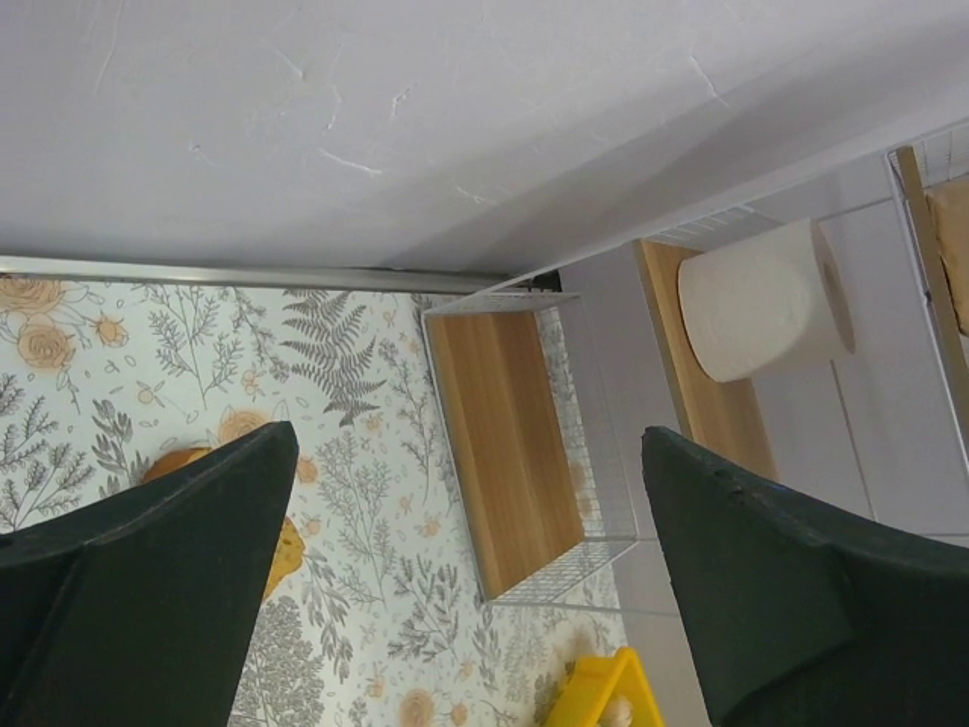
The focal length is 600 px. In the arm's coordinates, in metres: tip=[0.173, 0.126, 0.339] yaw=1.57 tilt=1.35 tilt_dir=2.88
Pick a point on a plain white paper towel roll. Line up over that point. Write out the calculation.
Plain white paper towel roll: pixel (762, 299)
Where the gripper would land: (50, 519)
Gap right in the picture: about 0.321 m
Gap up in the picture: about 0.164 m
Picture right, in the arm's axes = (cos(yaw), sin(yaw)) = (cos(1.57), sin(1.57)) = (0.001, 1.000)
Picture up, in the arm's axes = (-sin(yaw), cos(yaw)) = (-1.000, 0.001)
Move = gap right * picture right + gap up * picture up = 0.321 * (0.001, 1.000) + 0.164 * (-1.000, 0.001) = (-0.164, 0.321) m
New position = tip + move = (0.173, 0.126) + (-0.164, 0.321) = (0.009, 0.447) m
Length of the move = sqrt((-0.164)^2 + 0.321^2) = 0.360 m
Lined up to begin with (within 0.02 m)? 0.360 >= 0.02, so no
